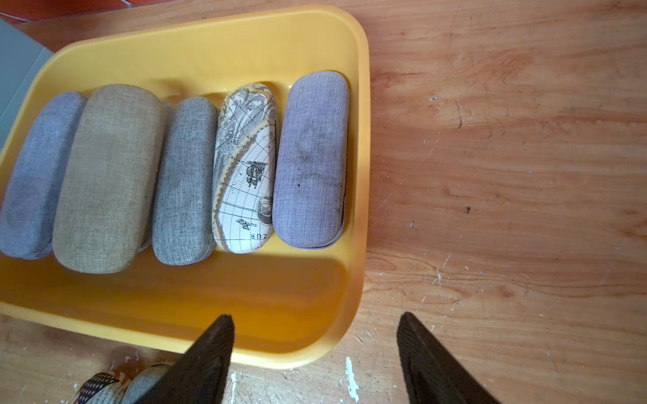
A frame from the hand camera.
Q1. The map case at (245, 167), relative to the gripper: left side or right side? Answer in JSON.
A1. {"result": "left"}

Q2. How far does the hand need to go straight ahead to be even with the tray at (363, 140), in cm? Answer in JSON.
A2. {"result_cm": 8.7}

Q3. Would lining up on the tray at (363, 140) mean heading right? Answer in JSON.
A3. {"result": true}

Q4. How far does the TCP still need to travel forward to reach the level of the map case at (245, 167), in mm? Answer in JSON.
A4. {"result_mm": 128}

